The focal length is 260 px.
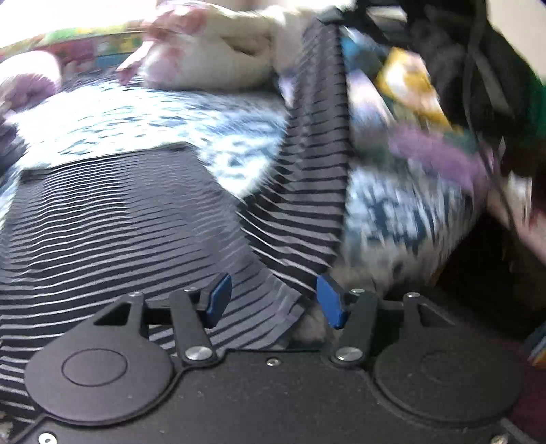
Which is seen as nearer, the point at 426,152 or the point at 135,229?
the point at 135,229

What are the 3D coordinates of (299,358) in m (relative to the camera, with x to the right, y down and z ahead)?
(0.006, 0.036, 0.060)

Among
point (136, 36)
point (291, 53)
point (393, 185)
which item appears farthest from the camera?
point (136, 36)

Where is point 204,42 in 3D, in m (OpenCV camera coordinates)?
(-0.260, -0.657, 0.742)

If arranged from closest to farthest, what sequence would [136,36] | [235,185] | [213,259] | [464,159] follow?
[213,259] < [235,185] < [464,159] < [136,36]

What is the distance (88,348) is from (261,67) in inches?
41.82

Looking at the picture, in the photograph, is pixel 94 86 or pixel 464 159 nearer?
pixel 464 159

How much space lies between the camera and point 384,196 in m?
0.387

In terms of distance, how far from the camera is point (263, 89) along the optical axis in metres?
0.998

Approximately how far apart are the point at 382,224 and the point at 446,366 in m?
0.292

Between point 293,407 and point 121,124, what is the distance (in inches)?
23.61

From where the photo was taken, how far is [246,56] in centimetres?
83.2

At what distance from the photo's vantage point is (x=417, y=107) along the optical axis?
2.359 ft

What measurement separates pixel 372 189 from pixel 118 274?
0.379m

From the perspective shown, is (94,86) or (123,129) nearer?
(123,129)

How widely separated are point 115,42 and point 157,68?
0.863m

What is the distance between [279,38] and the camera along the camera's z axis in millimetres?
871

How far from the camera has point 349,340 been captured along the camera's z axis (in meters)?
0.065

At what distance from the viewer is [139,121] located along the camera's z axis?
48.9cm

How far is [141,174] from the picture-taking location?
0.304m

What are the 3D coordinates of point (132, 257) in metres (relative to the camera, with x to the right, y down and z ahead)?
(-0.123, 0.031, 0.193)

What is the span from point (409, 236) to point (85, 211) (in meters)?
0.404

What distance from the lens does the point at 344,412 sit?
40 millimetres
